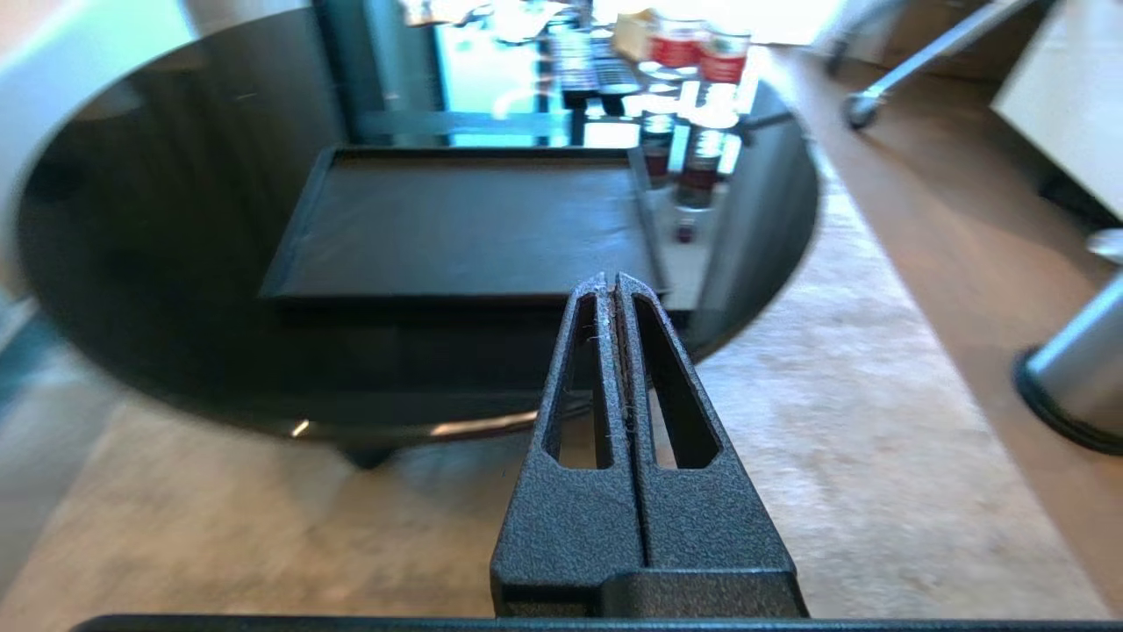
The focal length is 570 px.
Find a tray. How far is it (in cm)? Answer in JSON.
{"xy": [450, 222], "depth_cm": 58.8}
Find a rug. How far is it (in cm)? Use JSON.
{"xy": [216, 519], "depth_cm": 82.5}
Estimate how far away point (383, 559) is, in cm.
79.0
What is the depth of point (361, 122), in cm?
73.1
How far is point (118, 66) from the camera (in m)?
1.081
